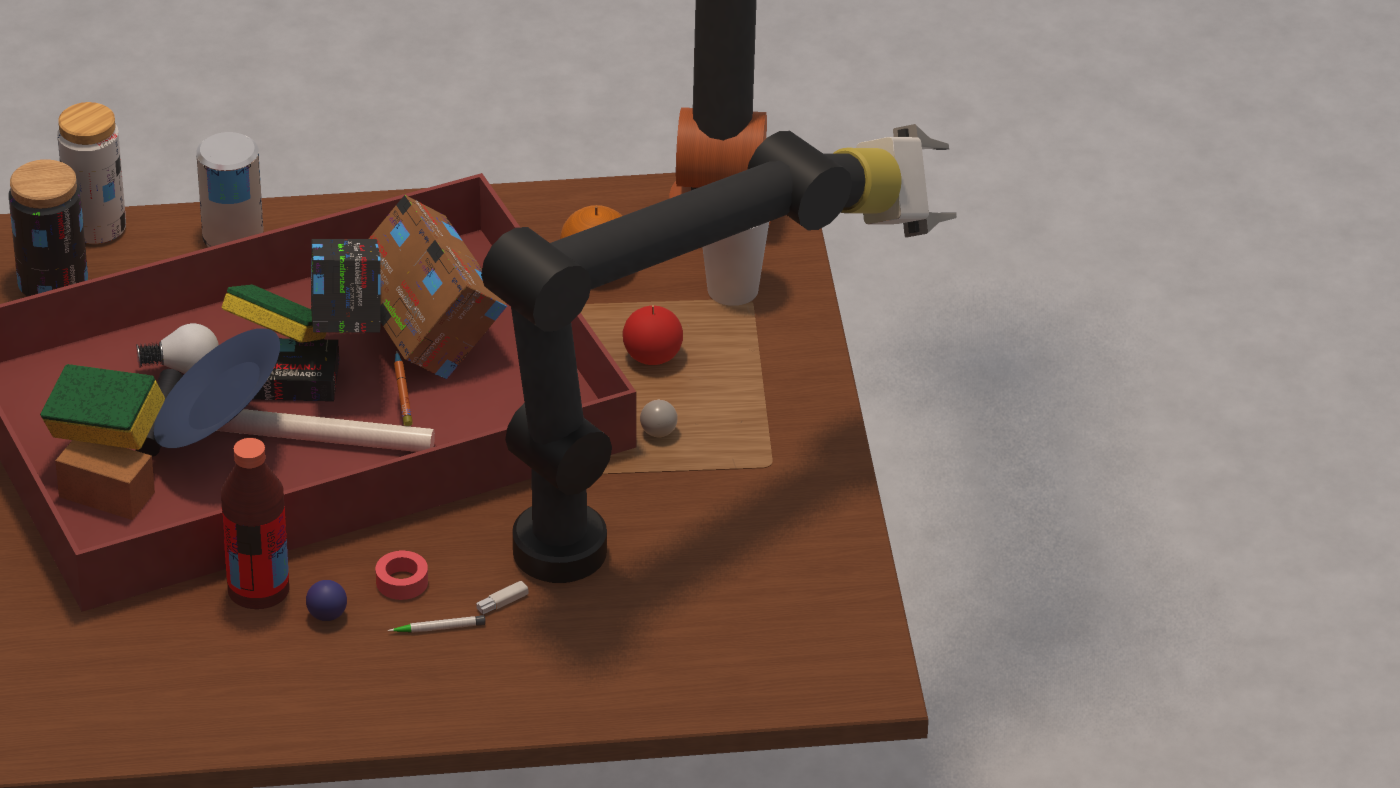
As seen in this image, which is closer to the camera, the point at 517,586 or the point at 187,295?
the point at 517,586

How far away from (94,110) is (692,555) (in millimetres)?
845

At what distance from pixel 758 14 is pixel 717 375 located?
6.738ft

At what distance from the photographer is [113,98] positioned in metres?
6.787

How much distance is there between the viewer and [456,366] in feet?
16.268

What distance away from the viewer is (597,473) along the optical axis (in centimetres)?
467.2

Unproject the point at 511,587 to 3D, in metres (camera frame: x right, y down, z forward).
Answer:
(-0.186, 0.191, 4.709)

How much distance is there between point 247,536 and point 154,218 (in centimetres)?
64.8

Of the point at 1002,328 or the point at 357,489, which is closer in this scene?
the point at 357,489

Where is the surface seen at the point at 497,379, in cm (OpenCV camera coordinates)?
(-21.1, -1.5, 496.5)

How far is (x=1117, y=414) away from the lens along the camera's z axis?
627.9cm

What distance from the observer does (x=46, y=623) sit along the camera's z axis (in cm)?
468.0

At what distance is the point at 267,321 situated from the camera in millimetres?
4919

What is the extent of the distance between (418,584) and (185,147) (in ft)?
6.929

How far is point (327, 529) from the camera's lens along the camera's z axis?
15.647 ft

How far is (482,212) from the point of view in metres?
5.136

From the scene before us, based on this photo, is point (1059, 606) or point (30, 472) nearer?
point (30, 472)
